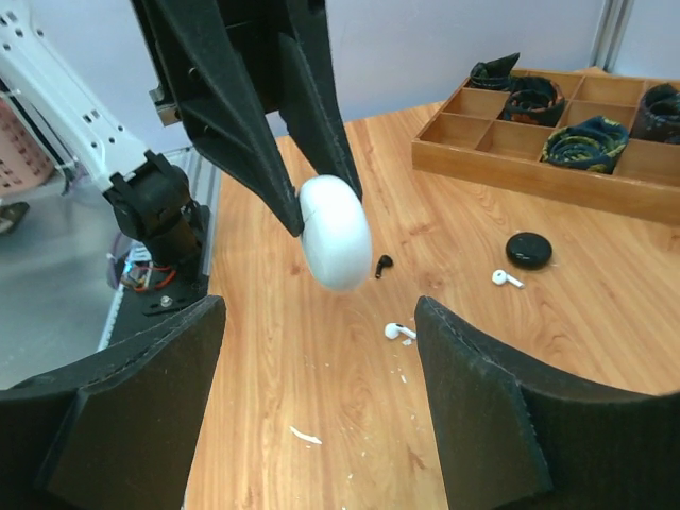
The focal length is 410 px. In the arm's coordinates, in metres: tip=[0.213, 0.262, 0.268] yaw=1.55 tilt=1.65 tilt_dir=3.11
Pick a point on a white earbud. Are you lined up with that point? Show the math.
White earbud: at (393, 329)
Spot straight below the gripper: (373, 500)
Gap right in the image ≈ 0.032 m
Gap up in the image ≈ 0.154 m
Image right, in the arm's axes = (cos(yaw), sin(yaw)) = (cos(1.55), sin(1.55)) = (0.021, 1.000)
Image up, in the arm's axes = (-sin(yaw), cos(yaw)) = (-1.000, 0.021)
Move = gap right × image right + gap up × image up = 0.032 × (0.021, 1.000) + 0.154 × (-1.000, 0.021) = (-0.153, 0.035) m
Goal = tip + move = (0.213, 0.262) + (-0.153, 0.035) = (0.060, 0.297) m
Length of the move = √((-0.153)² + 0.035²) = 0.157 m
Lined up (within 0.02 m)? 0.157 ≥ 0.02, so no
